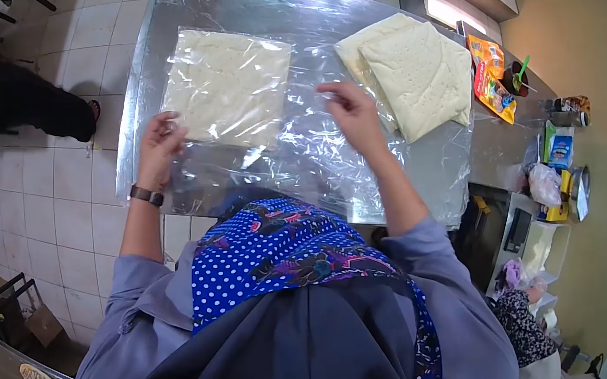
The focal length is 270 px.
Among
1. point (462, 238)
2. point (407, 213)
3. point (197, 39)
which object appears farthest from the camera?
point (462, 238)

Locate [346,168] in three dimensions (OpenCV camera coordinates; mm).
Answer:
(97, -47, 606)

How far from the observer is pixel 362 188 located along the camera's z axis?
2.035 ft

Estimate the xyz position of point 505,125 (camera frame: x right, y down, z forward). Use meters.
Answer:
(0.794, -0.243, 0.817)

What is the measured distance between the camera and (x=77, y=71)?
3.420ft

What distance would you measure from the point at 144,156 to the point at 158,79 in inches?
8.63

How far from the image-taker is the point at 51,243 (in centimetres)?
109.2

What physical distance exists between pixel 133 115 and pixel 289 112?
35.4cm

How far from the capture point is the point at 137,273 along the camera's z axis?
33.9 cm

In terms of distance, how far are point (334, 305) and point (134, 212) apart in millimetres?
338

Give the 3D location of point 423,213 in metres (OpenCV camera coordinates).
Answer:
(0.183, 0.036, 0.384)

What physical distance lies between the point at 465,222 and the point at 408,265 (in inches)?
46.93

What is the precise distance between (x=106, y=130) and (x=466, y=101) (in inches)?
61.79

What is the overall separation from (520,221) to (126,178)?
133.3 centimetres

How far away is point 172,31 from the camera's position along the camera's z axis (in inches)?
19.04

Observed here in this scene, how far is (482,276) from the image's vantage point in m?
1.482

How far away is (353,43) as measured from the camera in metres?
0.579

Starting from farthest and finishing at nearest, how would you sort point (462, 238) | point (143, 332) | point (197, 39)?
point (462, 238) → point (197, 39) → point (143, 332)

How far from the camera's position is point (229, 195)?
56.0cm

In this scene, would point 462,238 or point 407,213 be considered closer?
point 407,213

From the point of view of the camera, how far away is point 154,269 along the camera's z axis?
0.362 metres
